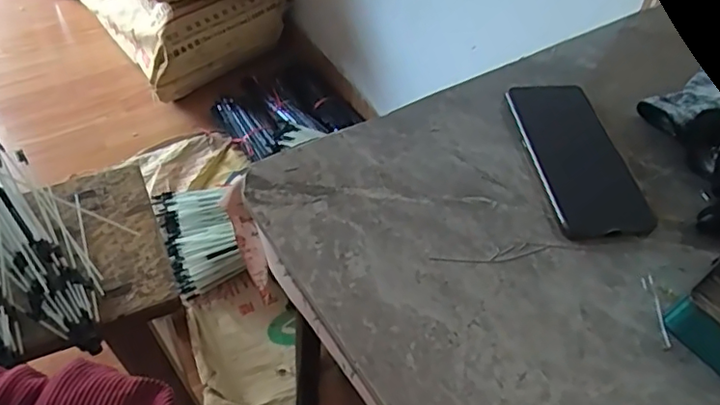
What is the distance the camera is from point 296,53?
1.682 meters

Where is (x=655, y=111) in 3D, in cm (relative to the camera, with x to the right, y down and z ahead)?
(27.0, -8.3, 52.4)

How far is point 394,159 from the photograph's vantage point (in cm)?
47.4

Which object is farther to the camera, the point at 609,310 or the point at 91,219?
the point at 91,219

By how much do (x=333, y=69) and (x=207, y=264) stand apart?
2.301 ft

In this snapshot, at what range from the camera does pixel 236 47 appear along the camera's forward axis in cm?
160.2

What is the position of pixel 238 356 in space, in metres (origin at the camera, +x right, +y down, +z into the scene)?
(-0.242, 0.308, 1.148)

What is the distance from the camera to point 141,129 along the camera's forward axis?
1582 mm

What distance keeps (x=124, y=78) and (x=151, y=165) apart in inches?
14.65

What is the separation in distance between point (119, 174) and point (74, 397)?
1.883 feet

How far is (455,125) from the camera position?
19.98 inches

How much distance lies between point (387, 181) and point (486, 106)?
0.441ft

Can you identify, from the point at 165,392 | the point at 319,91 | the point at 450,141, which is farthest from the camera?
the point at 319,91

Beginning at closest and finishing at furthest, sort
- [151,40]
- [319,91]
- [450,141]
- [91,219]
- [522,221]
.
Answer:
[522,221], [450,141], [91,219], [151,40], [319,91]

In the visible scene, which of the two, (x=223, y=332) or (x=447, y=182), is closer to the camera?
(x=447, y=182)

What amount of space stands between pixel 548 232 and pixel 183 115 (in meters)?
1.344

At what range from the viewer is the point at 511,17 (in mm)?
1546

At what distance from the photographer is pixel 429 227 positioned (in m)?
0.435

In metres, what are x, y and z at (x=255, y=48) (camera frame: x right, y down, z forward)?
(-0.302, -0.444, 1.656)

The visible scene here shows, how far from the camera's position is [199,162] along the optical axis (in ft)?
4.924

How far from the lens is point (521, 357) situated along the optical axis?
0.374 meters

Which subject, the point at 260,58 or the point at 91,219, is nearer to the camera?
the point at 91,219

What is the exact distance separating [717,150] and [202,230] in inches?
39.98
